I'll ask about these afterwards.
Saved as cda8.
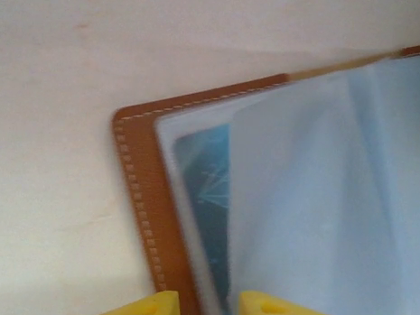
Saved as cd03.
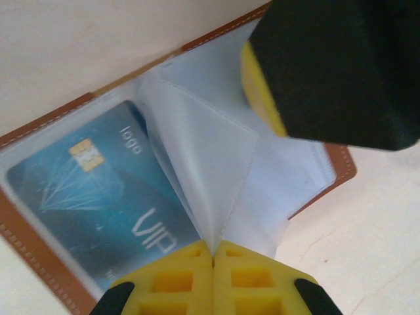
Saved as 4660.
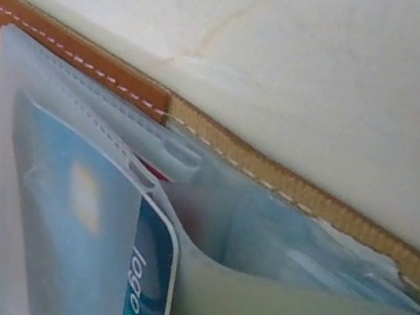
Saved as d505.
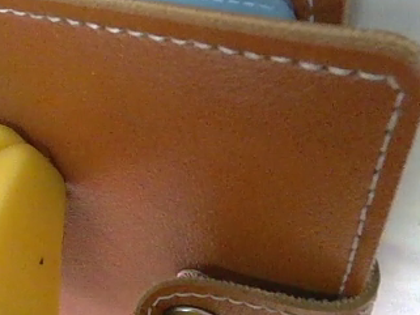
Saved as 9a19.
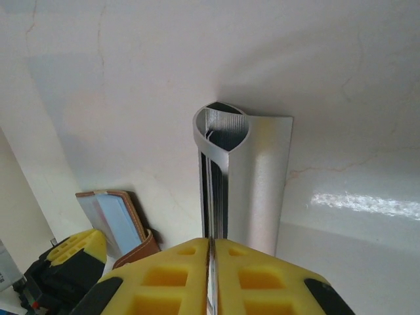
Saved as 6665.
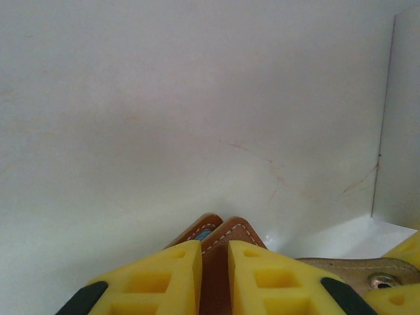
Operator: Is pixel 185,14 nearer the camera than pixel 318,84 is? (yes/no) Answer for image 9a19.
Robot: no
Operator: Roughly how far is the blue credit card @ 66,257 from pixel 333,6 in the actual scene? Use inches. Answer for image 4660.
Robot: About 3.0 in, straight-line.
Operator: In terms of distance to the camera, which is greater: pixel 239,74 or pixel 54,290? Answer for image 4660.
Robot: Pixel 54,290 is the farther one.
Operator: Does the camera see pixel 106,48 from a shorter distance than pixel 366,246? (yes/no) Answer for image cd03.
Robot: yes
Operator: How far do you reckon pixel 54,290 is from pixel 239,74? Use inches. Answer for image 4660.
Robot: About 2.9 in, straight-line.
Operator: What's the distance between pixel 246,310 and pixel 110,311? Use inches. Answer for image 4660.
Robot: It comes to 1.5 in.
